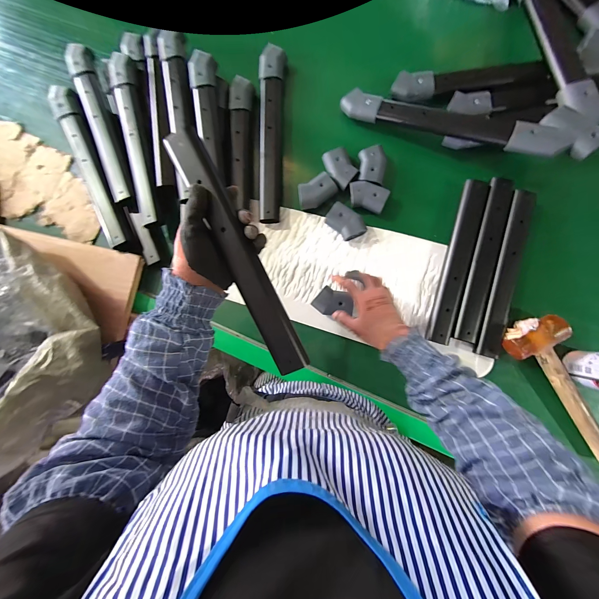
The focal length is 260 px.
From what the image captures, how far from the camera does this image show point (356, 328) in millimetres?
423

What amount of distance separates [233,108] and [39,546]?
70.6cm

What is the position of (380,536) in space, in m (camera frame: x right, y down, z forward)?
(0.052, 0.151, 0.163)

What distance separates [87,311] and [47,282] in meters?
0.081

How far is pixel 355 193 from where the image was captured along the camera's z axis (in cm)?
52.1

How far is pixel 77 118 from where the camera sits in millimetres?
570

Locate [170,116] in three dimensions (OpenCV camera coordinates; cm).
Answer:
(-27.5, -38.8, 54.3)

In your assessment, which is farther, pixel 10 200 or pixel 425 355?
pixel 10 200

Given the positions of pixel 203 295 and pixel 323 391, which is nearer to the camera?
pixel 203 295

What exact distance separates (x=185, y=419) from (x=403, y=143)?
663mm

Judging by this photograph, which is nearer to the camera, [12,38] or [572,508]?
[572,508]

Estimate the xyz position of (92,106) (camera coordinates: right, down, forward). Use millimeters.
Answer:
(-465, -435, 574)

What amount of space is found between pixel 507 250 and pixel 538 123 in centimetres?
22.4

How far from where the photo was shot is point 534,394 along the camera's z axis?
1.585ft

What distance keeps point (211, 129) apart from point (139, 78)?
0.232m

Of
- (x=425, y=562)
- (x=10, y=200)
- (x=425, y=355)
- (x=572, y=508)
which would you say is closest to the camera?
(x=425, y=562)

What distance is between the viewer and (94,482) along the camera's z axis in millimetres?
227

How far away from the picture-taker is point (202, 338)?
0.313 metres

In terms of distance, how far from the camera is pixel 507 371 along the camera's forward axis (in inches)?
19.45

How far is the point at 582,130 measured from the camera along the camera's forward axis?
0.436 meters

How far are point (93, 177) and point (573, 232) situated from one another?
1007mm

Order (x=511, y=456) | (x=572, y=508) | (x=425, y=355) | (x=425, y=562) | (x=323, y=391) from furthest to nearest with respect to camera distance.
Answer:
1. (x=323, y=391)
2. (x=425, y=355)
3. (x=511, y=456)
4. (x=572, y=508)
5. (x=425, y=562)

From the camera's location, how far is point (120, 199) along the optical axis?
54.7 centimetres
